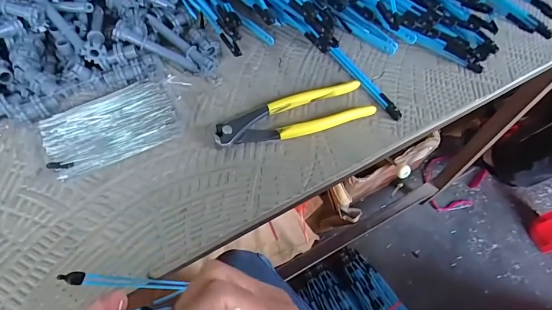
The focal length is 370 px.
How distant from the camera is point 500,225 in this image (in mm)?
1089

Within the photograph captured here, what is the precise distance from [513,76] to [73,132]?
47.9cm

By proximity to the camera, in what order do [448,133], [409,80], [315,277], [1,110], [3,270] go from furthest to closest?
[448,133], [315,277], [409,80], [1,110], [3,270]

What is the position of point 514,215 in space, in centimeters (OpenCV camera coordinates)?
(70.5, 17.8, 109.4)

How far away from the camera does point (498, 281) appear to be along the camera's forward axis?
1.02 meters

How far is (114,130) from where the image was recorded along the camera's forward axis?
0.37 m

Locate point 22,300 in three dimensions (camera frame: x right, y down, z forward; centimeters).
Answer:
(-19.9, 11.4, 29.1)

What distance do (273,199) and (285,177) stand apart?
0.081ft

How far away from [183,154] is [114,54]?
0.13 metres

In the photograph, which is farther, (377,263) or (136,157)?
(377,263)

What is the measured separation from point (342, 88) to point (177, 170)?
193mm

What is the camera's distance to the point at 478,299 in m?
1.01

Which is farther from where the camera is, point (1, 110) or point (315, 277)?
point (315, 277)

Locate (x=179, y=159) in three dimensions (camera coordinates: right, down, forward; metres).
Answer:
(-0.093, 0.004, 0.358)

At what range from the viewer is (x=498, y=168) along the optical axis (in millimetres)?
995

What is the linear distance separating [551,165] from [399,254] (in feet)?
1.42

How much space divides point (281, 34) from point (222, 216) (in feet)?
0.78

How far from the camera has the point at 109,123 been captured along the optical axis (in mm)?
373

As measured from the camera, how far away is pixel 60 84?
0.37 m

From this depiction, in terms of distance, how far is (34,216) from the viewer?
0.32m

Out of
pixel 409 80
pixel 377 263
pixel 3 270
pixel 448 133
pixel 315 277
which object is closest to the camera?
pixel 3 270

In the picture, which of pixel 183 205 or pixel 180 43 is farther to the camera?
pixel 180 43

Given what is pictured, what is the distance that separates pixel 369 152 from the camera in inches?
14.59
